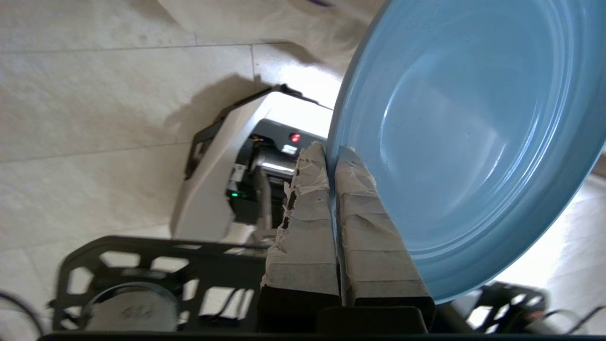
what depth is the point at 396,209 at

Roughly 18.2 cm

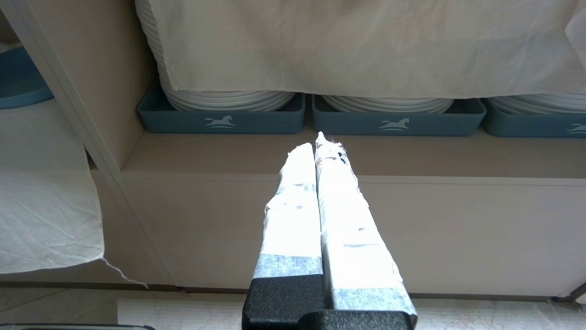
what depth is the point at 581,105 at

Roughly 44.1 cm

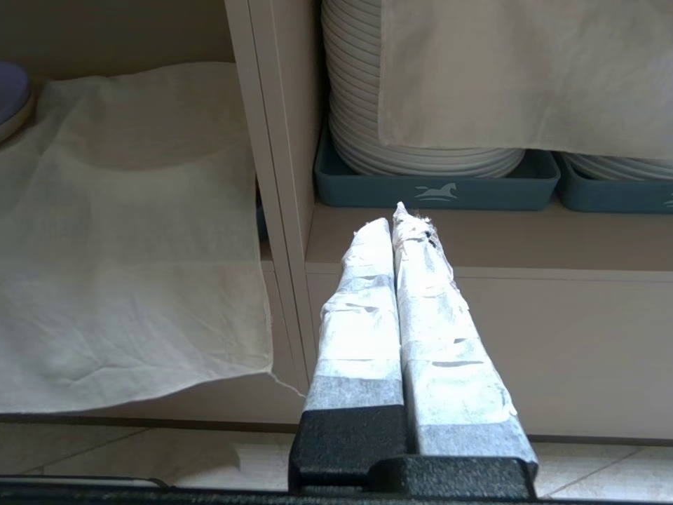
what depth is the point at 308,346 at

Roughly 50.8 cm

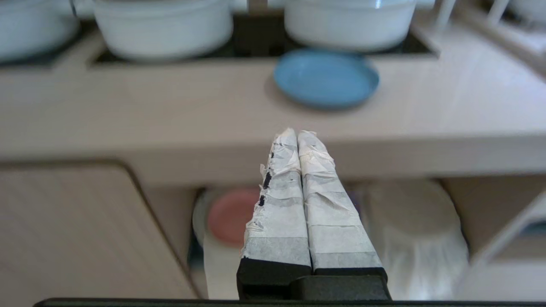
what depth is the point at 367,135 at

Roughly 41.7 cm

